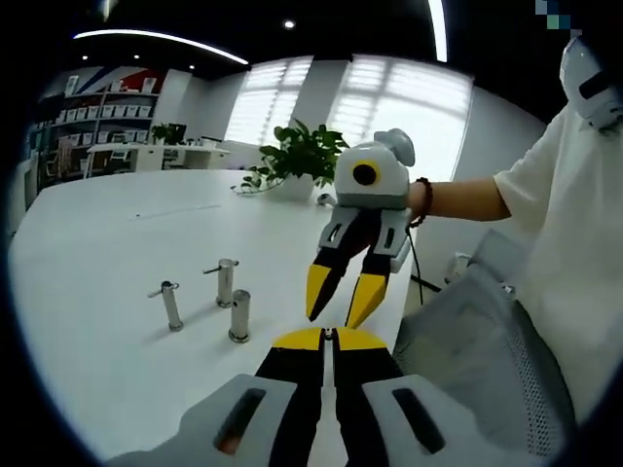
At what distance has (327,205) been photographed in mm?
977

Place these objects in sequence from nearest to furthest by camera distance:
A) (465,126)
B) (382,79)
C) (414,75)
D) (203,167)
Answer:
(465,126)
(414,75)
(382,79)
(203,167)

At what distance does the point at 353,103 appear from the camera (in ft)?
7.71

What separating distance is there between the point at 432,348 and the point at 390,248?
184 millimetres

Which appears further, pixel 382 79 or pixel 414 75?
pixel 382 79

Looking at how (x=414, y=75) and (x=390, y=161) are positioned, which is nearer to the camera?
(x=390, y=161)

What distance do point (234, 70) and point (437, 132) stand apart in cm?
445.9

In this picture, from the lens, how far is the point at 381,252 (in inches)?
6.84

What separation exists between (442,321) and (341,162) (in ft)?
0.85

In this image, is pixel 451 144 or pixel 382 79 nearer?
pixel 451 144

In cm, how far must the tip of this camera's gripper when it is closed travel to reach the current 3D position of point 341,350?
3.4

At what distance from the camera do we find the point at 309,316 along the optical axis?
15.7 cm

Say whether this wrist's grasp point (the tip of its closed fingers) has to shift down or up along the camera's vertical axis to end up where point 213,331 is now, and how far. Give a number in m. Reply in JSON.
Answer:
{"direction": "down", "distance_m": 0.052}

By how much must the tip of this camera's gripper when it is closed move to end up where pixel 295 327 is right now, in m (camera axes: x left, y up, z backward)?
(0.043, -0.060, -0.136)

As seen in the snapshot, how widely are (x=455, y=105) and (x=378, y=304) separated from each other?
277.2cm

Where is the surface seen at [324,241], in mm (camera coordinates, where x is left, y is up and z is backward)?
(1, -4, -200)

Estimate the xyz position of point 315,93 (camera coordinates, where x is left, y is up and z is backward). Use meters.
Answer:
(0.146, 2.144, -2.549)

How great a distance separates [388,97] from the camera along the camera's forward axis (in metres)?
2.13

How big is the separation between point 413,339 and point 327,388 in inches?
6.66

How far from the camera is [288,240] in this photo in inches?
19.36

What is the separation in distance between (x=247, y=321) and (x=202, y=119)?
572.0cm

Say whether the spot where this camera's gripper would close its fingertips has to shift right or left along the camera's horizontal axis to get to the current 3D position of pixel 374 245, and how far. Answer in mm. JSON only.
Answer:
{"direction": "right", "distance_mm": 41}

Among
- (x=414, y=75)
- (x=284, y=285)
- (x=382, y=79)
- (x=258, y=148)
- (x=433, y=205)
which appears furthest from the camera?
(x=258, y=148)

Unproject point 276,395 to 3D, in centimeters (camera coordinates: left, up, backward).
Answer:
(1.5, -5.0, -5.0)

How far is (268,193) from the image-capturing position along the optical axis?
0.88 m

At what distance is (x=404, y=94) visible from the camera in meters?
2.03

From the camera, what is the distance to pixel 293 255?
43.6 cm
